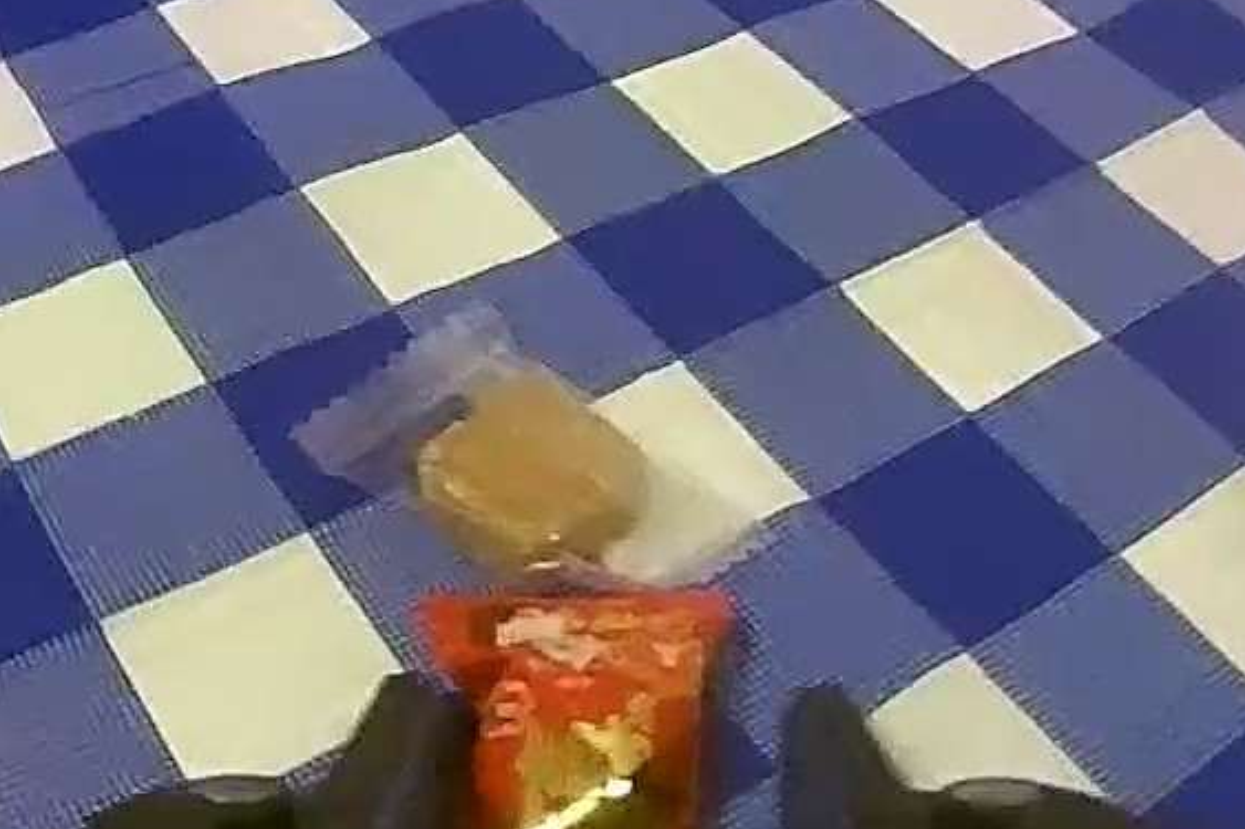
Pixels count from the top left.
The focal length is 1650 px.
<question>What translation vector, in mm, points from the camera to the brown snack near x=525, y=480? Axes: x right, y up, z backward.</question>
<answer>(-11, -18, -186)</answer>
